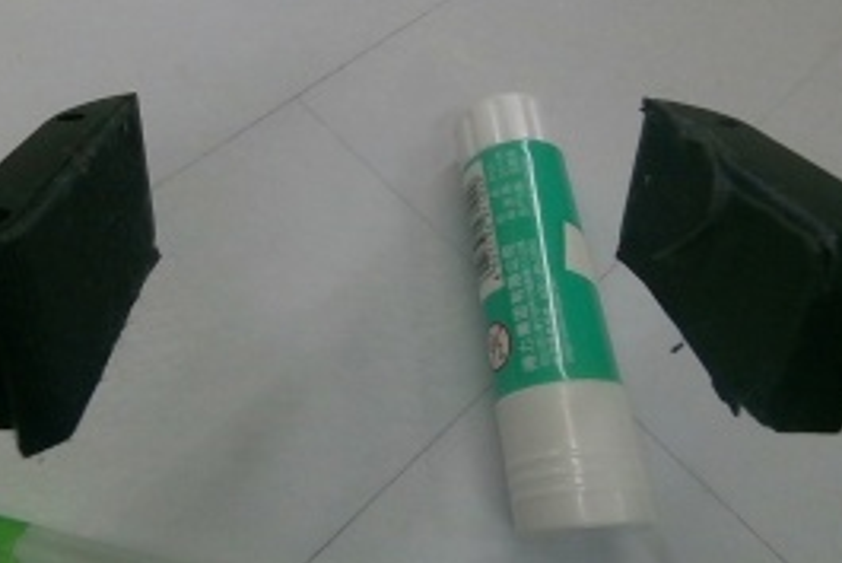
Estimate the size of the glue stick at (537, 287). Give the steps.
Physical span ≈ 9.3 cm
Edge pixels: (500, 98), (585, 525)
Span in the image = √((585 − 500)² + (525 − 98)²) = 435 px
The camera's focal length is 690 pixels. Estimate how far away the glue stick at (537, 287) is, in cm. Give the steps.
Depth = focal length × physical span ÷ span in the image = 690 × 9.3 ÷ 435 = 14.8 cm
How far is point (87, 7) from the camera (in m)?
0.212
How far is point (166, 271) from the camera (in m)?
0.167
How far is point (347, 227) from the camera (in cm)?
17.5
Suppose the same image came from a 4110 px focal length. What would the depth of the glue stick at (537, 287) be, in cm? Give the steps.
Depth = focal length × physical span ÷ span in the image = 4110 × 9.3 ÷ 435 = 87.9 cm
